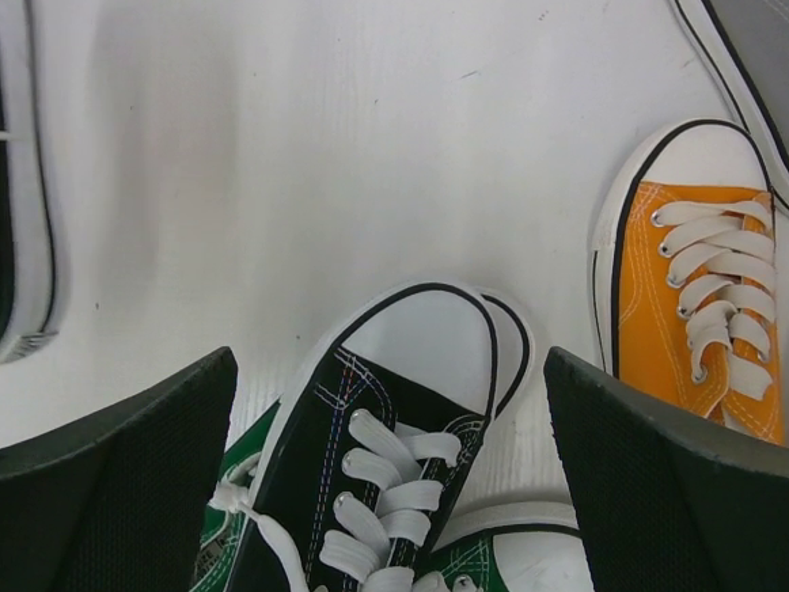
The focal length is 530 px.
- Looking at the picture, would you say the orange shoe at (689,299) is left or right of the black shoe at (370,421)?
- Right.
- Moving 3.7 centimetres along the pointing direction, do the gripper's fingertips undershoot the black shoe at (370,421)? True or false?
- False.
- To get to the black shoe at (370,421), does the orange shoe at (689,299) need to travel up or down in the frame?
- Down.
